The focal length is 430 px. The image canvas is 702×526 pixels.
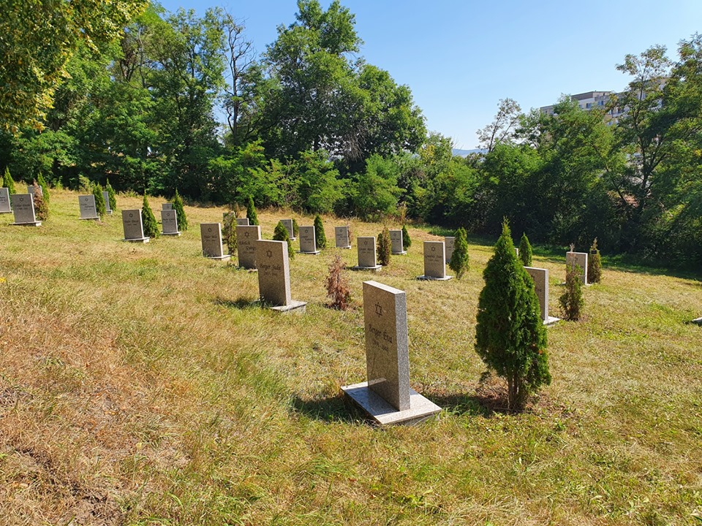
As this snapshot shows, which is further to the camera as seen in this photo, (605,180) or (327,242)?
(605,180)

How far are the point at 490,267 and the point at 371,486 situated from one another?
8.66ft

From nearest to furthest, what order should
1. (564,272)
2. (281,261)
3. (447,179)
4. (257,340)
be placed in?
1. (257,340)
2. (281,261)
3. (564,272)
4. (447,179)

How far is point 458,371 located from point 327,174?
2561 centimetres

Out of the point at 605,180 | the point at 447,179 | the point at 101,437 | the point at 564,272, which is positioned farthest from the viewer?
the point at 447,179

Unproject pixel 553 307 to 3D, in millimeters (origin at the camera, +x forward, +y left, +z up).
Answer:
(9844, -4646, -1030)

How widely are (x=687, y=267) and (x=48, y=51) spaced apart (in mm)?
25613

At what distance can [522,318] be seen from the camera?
441cm

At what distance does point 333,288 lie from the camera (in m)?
7.90

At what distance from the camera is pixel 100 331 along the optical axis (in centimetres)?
418

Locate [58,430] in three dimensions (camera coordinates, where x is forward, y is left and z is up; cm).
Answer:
(268, 182, -105)

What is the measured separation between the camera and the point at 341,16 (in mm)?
36062

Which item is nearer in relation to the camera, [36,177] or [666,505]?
[666,505]

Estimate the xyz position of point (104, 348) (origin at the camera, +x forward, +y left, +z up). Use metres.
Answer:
(3.87, 2.22, -0.77)

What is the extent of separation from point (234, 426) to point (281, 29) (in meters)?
39.5

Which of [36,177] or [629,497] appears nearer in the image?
[629,497]

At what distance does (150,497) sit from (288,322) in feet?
14.2

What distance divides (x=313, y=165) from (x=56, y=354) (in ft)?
93.0

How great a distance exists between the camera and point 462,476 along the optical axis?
311 cm

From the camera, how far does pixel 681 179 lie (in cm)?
2136

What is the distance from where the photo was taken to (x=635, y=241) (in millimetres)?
23734

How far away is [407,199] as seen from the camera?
33875mm

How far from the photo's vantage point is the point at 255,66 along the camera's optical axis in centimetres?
3494
